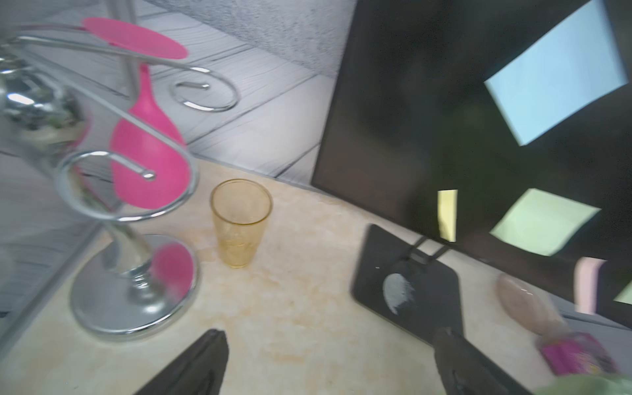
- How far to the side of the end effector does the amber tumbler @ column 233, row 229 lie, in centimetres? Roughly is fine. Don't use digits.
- left eleven centimetres
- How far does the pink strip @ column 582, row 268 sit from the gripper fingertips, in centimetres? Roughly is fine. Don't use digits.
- forty centimetres
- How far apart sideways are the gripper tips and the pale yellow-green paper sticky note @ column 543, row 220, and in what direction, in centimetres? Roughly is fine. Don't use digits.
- right twenty-seven centimetres
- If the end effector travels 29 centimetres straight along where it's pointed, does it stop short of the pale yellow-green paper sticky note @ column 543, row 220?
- no
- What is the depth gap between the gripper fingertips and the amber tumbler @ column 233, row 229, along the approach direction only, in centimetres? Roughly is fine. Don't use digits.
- eighteen centimetres
